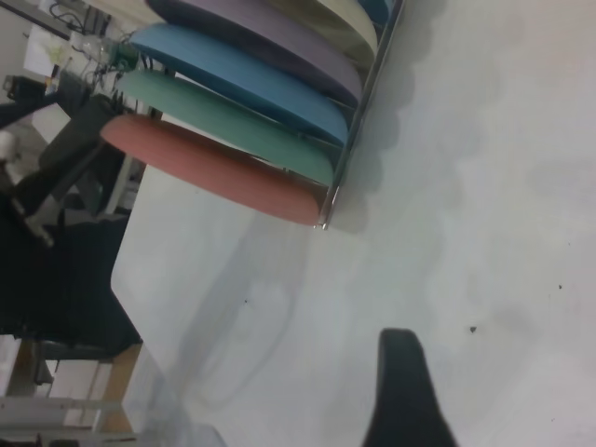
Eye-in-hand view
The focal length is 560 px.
Tell me how far it is between pixel (300, 343) and the pink plate @ (215, 167). Use inches. Just the number. Answer: 8.1
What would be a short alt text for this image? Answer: Colourful plates in a rack on a white table
Depth comparison between pixel (74, 291) and pixel (300, 343): which is farther? Answer: pixel (74, 291)
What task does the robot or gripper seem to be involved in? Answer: It seems to be placing plates into a rack or taking them out.
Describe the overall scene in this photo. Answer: A row of colourful plates stands on edge in a rack on a pale, slightly marked tabletop. Dark, blurry shapes that look like gripper parts intrude at the left and bottom edges. Cables and other clutter can be seen in the background at the upper left.
Do you think pixel (559, 289) or the pink plate @ (215, 167) is closer to the camera? Answer: pixel (559, 289)
